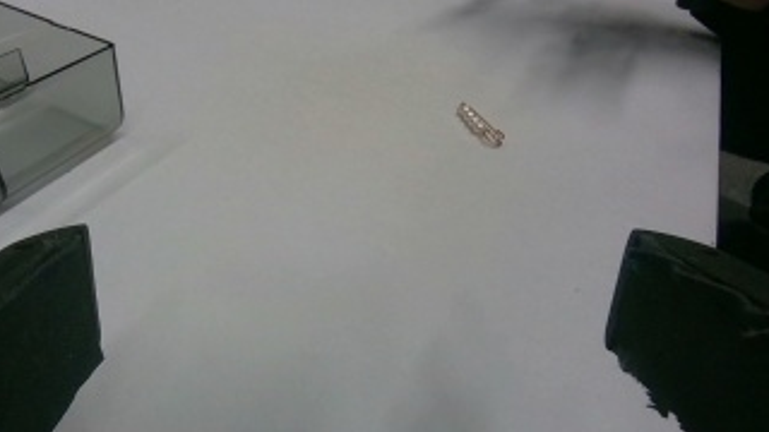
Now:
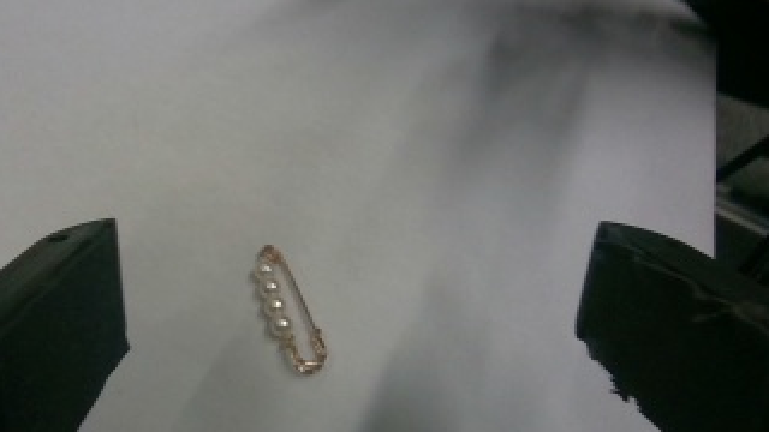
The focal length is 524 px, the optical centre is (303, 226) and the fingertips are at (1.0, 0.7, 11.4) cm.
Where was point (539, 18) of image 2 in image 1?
[601, 28]
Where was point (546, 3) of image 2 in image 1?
[605, 22]
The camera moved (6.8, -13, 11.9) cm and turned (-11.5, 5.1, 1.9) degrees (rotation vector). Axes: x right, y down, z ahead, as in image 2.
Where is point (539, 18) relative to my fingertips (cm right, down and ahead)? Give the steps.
In image 1: (601, 28)
Lens distortion: small
With the camera's turn undone = (601, 28) rotated by (11.5, -5.1, -1.9) degrees = (560, -101)
Disparity in y = -101 - 18 = -119 px
Pixels from centre = -101 - 226 = -327 px
Depth = (focal length * move down - pixels from centre * move ahead) / disparity = (524 * (-13) - (-327) * 11.9) / (-119) = (-6812 - (-3891.3)) / (-119) = -2920.7 / (-119) = 24.5 cm
Right of the camera ≈ 11.2 cm
Down from the camera ≈ -9.9 cm
From the fingertips = (right, down, depth) - fingertips = (11.2, -9.9, 24.5) - (1.0, 0.7, 11.4) = (10.2, -10.6, 13.1) cm
If I closed now, would that point be between the fingertips? no
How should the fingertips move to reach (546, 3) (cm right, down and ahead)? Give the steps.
In image 1: (605, 22)
Lens distortion: small
With the camera's turn undone = (605, 22) rotated by (11.5, -5.1, -1.9) degrees = (565, -108)
Disparity in y = -108 - 3 = -111 px
Pixels from centre = -108 - 226 = -334 px
Depth = (focal length * move down - pixels from centre * move ahead) / disparity = (524 * (-13) - (-334) * 11.9) / (-111) = (-6812 - (-3974.6)) / (-111) = -2837.4 / (-111) = 25.6 cm
Right of the camera ≈ 12.0 cm
Down from the camera ≈ -11.0 cm
From the fingertips = (right, down, depth) - fingertips = (12.0, -11.0, 25.6) - (1.0, 0.7, 11.4) = (11.0, -11.7, 14.2) cm
If I closed now, would that point be between the fingertips? no
